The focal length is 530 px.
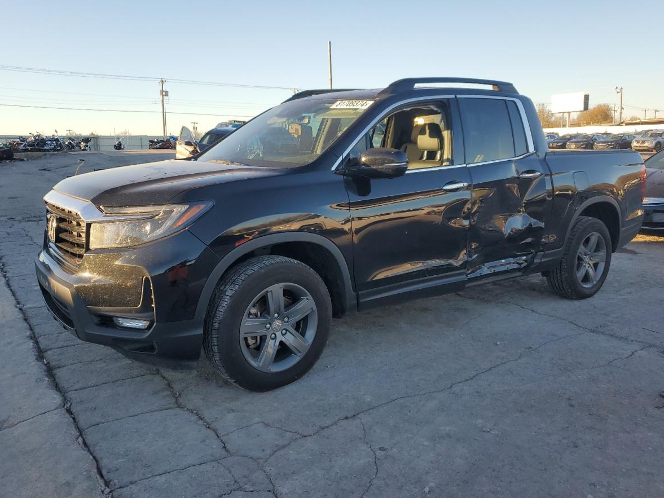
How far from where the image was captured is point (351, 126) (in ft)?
12.0

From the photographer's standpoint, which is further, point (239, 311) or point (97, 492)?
point (239, 311)

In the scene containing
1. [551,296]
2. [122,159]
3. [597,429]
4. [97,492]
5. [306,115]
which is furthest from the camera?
[122,159]

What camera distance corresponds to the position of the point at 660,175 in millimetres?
8651

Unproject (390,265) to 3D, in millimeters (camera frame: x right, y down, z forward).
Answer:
(406, 114, 3668)

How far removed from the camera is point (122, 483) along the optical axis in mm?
2421

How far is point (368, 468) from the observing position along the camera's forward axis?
8.36 feet

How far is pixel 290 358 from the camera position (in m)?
3.34

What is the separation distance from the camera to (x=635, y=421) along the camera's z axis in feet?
9.80

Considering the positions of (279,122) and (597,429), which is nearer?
(597,429)

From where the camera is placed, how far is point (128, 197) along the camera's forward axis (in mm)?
2948

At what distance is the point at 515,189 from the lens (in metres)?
4.37

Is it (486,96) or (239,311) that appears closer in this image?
(239,311)

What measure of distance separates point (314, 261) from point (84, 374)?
5.56ft

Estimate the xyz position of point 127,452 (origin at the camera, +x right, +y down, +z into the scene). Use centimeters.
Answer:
(-103, 102, 266)

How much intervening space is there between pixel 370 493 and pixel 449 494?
0.35m

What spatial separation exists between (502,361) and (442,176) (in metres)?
1.41

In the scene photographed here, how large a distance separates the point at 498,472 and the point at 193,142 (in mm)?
4447

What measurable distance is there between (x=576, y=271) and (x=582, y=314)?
19.4 inches

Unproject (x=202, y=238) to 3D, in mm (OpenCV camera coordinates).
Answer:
(-713, -59, 2901)

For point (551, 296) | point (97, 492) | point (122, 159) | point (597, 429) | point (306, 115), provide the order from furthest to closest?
point (122, 159)
point (551, 296)
point (306, 115)
point (597, 429)
point (97, 492)

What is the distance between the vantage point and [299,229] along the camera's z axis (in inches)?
128

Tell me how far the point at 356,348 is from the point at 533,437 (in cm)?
151
